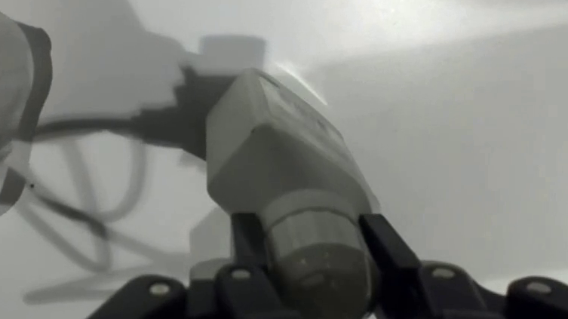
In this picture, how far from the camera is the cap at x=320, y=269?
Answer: Roughly 14.3 cm.
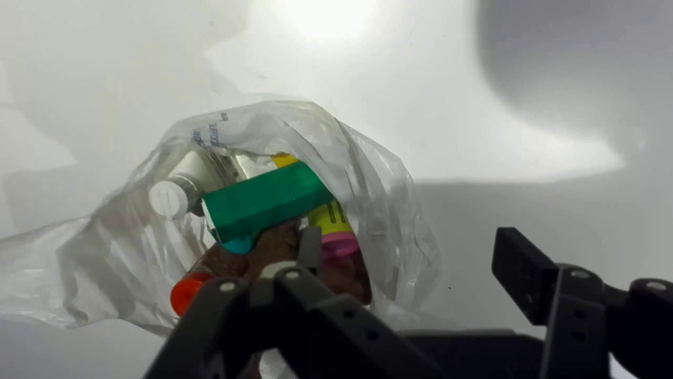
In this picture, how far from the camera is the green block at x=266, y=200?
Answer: Roughly 32.1 cm.
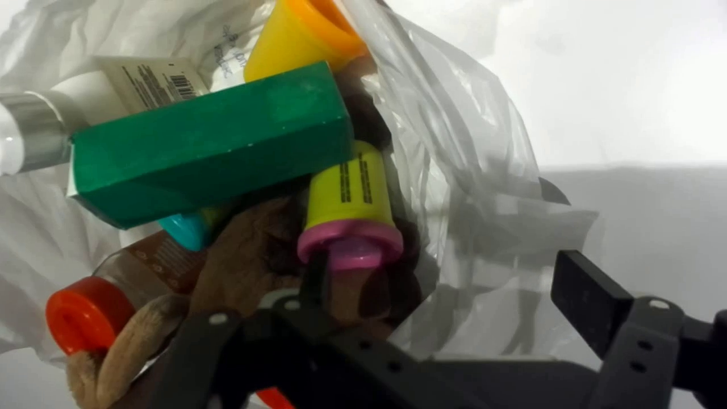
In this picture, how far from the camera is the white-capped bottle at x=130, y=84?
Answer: Roughly 20.2 cm.
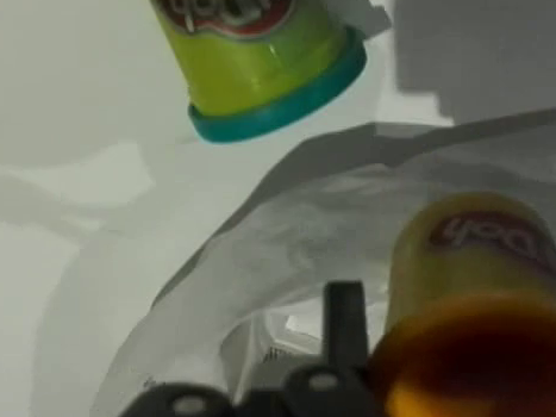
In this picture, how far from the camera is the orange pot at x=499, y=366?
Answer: Roughly 14.9 cm.
